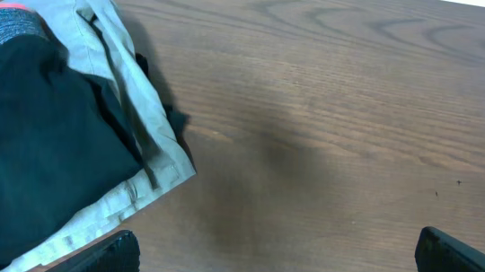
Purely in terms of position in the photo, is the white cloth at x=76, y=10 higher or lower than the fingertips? higher
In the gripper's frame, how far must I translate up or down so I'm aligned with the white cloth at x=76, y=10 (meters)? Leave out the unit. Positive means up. 0.062
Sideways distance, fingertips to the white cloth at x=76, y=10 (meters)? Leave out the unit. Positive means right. -0.197
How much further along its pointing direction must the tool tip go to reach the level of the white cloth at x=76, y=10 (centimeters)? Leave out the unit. 25.0
